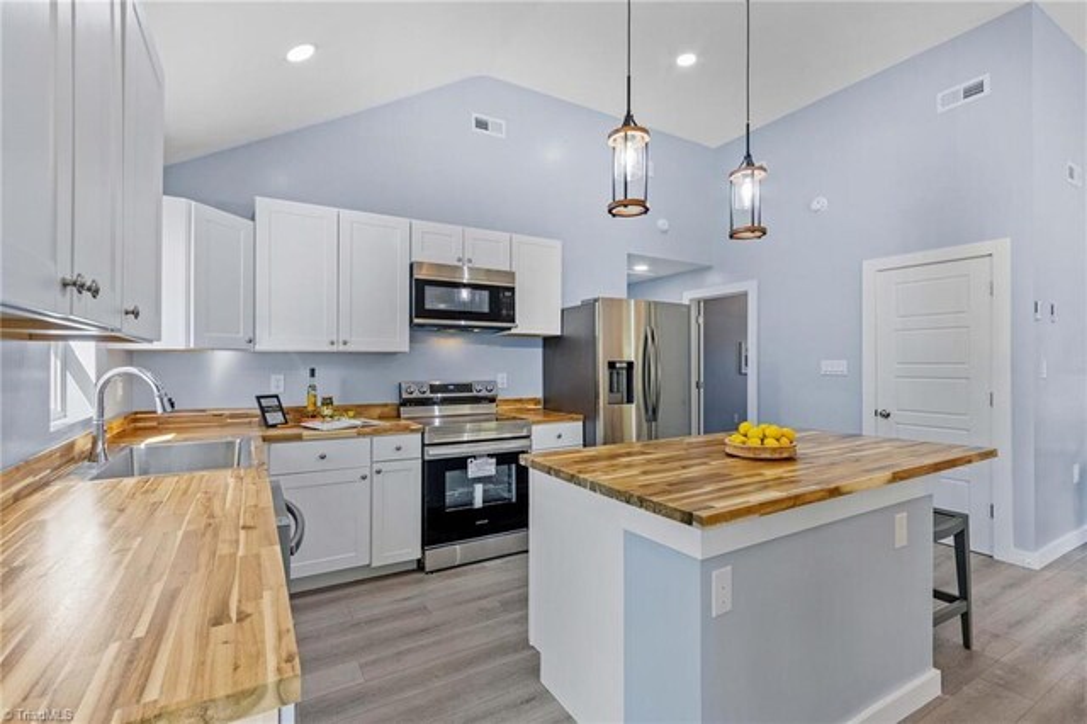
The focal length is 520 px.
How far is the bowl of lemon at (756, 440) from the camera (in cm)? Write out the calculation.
Opposite edges: (725, 439), (796, 447)
Real span ≈ 28.8 cm
Apparent span = sqrt((796 - 725)^2 + (447 - 439)^2) = 71 px
Depth = focal length * real span / apparent span = 520 * 28.8 / 71 = 210.9 cm
